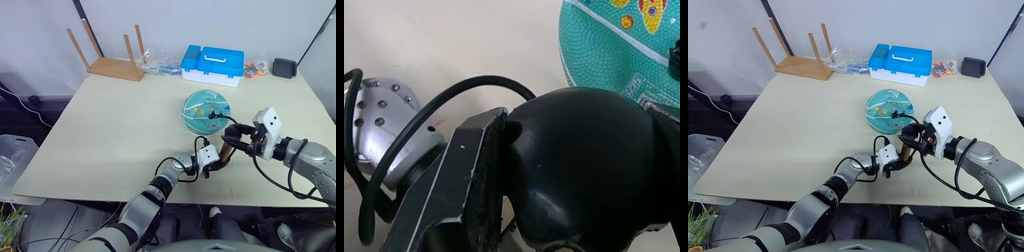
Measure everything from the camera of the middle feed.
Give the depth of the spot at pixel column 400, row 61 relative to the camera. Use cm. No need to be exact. It's about 37 centimetres away.
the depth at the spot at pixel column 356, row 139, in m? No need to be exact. Its depth is about 0.22 metres.
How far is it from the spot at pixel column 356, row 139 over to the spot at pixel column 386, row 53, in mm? Around 188 millimetres.
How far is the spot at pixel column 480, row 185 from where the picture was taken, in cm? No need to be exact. 7 centimetres or so.
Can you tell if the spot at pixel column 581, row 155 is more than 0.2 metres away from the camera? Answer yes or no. no
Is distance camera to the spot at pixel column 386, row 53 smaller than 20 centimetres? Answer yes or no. no
